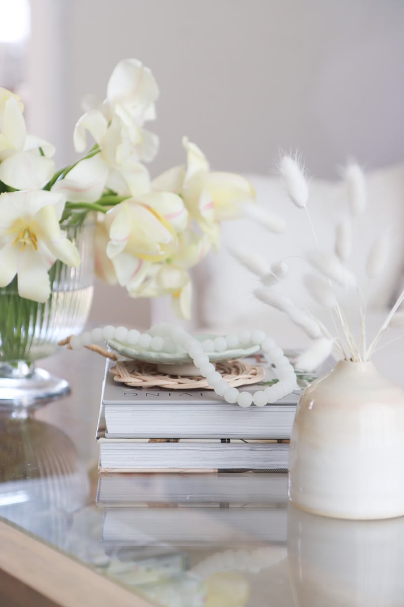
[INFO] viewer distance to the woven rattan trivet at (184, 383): 115cm
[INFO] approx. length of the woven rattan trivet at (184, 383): 17cm
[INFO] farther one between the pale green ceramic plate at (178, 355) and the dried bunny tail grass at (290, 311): the pale green ceramic plate
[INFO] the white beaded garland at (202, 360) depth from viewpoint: 112cm
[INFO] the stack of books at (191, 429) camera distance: 109cm
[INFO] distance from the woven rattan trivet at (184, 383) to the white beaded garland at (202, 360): 4cm
